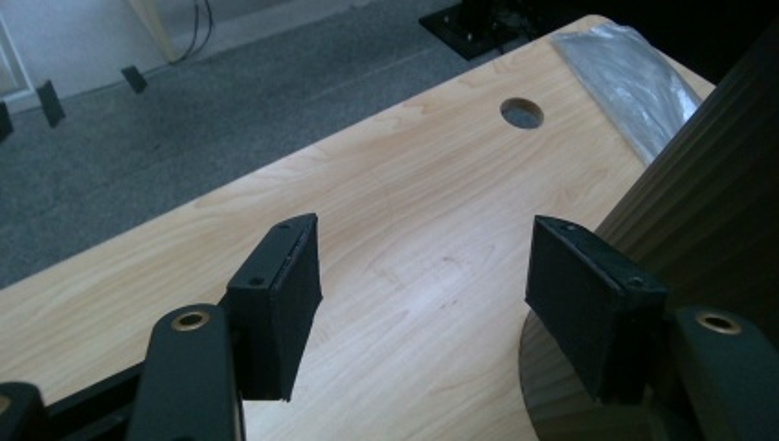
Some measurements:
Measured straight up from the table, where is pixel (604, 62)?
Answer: About 2.5 centimetres.
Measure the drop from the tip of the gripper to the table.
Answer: About 20.3 centimetres.
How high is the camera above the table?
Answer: About 30.2 centimetres.
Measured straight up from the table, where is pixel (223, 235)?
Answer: About 0.0 centimetres.
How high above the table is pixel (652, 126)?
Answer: About 1.9 centimetres.
